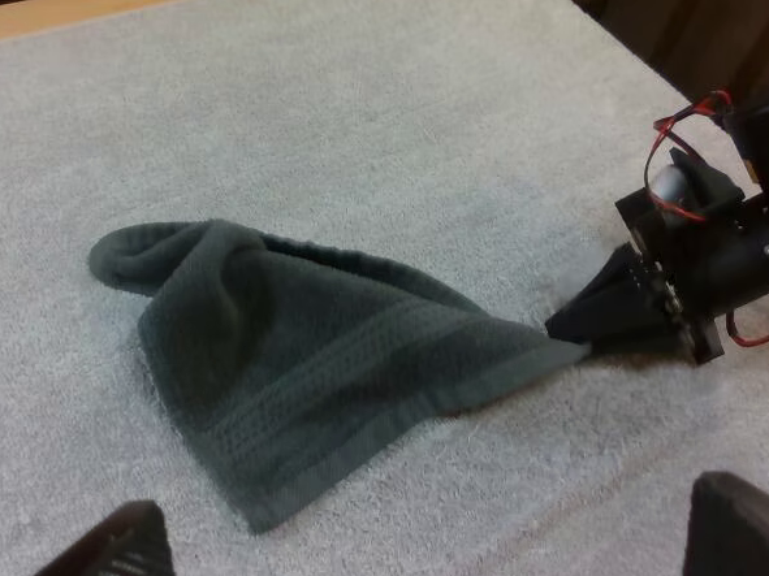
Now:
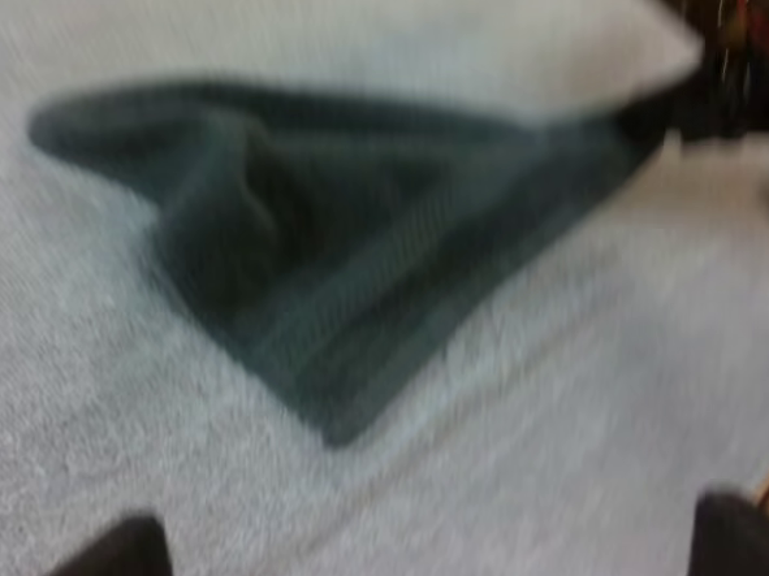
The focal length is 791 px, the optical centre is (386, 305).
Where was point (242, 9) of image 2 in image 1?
[407, 180]
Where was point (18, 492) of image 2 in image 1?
[201, 521]
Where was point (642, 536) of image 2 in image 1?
out of view
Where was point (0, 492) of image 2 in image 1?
[188, 519]
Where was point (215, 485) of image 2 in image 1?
[351, 541]
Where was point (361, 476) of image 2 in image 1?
[473, 554]
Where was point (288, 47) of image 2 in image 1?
[440, 209]
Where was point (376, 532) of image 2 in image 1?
out of view
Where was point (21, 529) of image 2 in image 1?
[200, 550]
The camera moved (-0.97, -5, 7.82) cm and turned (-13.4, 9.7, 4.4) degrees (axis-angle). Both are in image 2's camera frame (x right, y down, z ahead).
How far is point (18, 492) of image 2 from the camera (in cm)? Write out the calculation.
Match in image 1: (201, 521)
Lens distortion: small
Without the rotation = (201, 521) rotated by (13.4, -9.7, -4.4) degrees = (73, 356)
Shift in y = 356 - 492 = -136 px
Pixels from centre = 356 - 305 = 51 px
Depth = (focal length * move down - pixels from centre * move ahead) / shift = (791 * (-5) - 51 * 7.82) / (-136) = (-3955 - 398.82) / (-136) = -4353.82 / (-136) = 32.0 cm
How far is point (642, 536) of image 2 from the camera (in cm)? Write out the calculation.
Match in image 1: out of view, so can't triangulate
Depth by eye ≈ 39.9 cm
